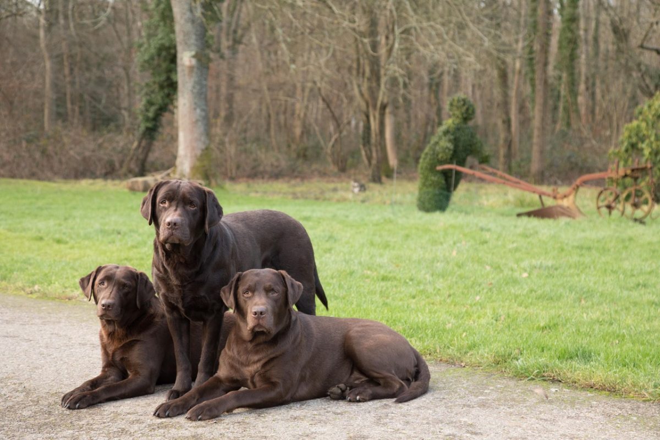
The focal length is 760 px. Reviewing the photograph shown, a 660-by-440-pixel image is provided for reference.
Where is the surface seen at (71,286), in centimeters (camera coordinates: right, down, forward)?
(-320, 82, 934)

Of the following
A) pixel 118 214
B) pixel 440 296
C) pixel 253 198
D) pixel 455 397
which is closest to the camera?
pixel 455 397

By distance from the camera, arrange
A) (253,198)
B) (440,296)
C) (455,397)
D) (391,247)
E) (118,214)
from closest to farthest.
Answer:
(455,397) < (440,296) < (391,247) < (118,214) < (253,198)

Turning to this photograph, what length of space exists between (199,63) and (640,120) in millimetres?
12662

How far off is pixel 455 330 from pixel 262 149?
27.7m

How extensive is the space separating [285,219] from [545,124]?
25.1 meters

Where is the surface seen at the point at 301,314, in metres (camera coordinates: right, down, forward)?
(-0.21, 0.68, 5.41)

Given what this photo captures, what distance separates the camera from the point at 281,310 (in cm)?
496

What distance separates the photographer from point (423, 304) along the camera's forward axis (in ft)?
28.1

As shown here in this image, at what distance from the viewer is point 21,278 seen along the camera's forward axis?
388 inches

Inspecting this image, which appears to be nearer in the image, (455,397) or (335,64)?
(455,397)

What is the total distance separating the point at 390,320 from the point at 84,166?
24279 millimetres

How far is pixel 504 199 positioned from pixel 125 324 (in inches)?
672

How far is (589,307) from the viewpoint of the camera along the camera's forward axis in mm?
8531

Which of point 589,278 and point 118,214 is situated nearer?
point 589,278

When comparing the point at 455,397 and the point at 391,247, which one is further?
the point at 391,247

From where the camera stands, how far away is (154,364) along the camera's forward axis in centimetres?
539

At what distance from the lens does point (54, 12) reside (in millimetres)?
37219

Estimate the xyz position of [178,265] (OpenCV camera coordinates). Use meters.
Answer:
(-1.04, 0.31, 5.20)

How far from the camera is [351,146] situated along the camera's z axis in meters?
39.3

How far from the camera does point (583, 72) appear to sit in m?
44.3

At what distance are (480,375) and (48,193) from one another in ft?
60.9

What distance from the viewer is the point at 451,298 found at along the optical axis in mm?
8953
